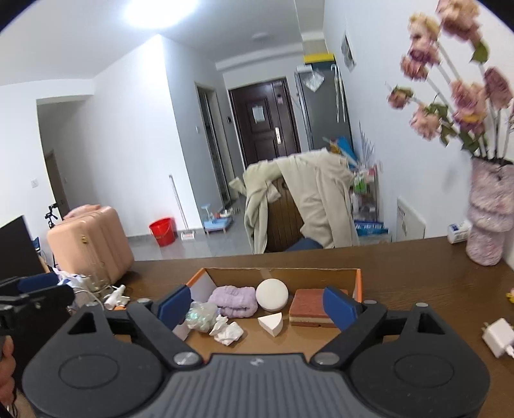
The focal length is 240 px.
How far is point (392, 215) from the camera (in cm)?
144.3
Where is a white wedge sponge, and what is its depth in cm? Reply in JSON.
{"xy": [270, 325], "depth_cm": 38.1}
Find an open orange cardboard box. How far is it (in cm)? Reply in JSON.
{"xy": [358, 283], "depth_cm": 35.6}
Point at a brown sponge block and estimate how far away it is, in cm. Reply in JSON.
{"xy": [308, 305], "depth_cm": 39.3}
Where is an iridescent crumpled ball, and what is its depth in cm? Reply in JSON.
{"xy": [200, 316], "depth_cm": 39.1}
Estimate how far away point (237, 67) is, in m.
3.852
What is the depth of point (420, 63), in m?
0.276
